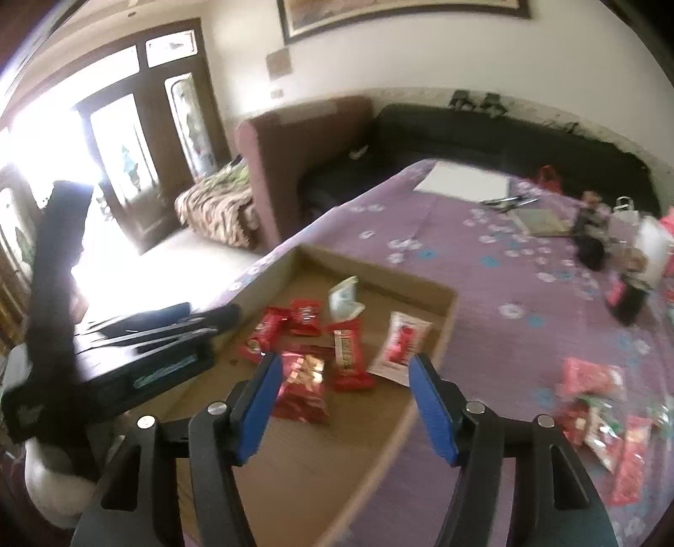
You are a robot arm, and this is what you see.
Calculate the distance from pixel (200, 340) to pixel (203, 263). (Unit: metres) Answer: They're about 1.922 m apart.
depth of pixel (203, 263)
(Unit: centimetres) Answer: About 175.2 cm.
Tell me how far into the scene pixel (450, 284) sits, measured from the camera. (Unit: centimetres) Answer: Roughly 28.5 cm from the viewpoint.
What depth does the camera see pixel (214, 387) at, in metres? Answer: About 0.219 m.
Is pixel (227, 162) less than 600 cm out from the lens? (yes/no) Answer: yes
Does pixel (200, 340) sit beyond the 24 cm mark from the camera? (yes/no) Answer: no
